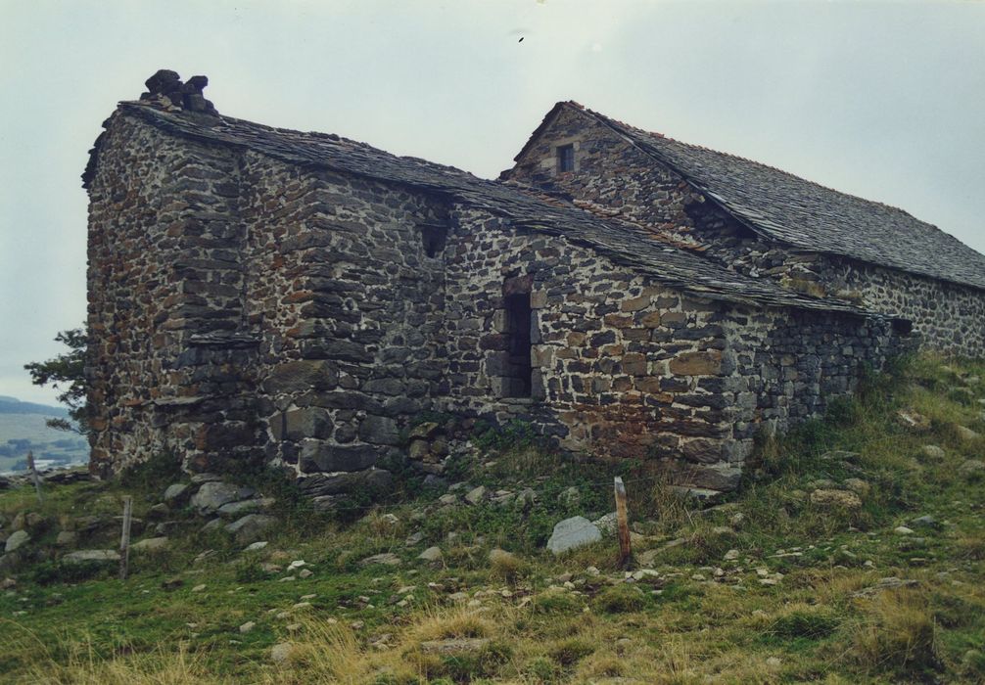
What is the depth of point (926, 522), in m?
7.422
